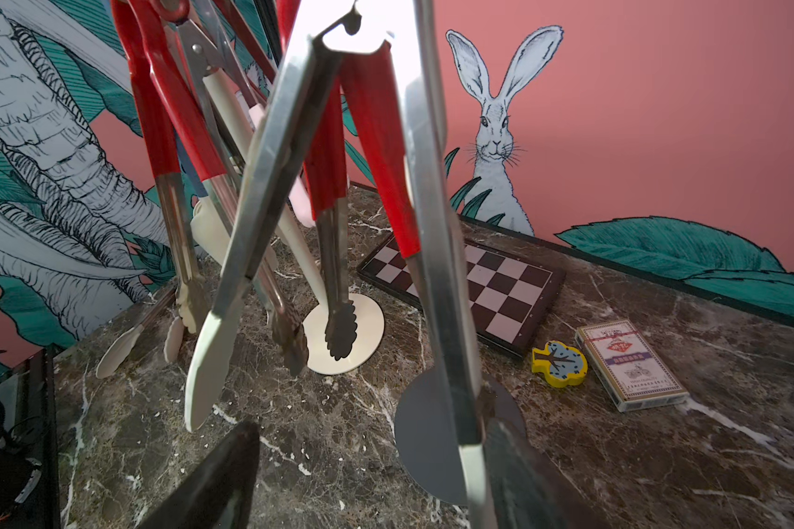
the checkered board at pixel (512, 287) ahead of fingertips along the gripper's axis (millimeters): 310
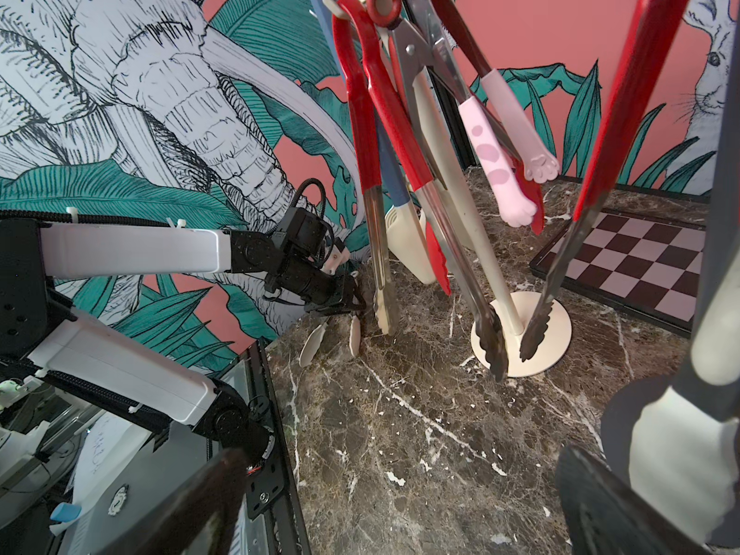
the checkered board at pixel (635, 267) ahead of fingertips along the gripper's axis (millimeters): 314
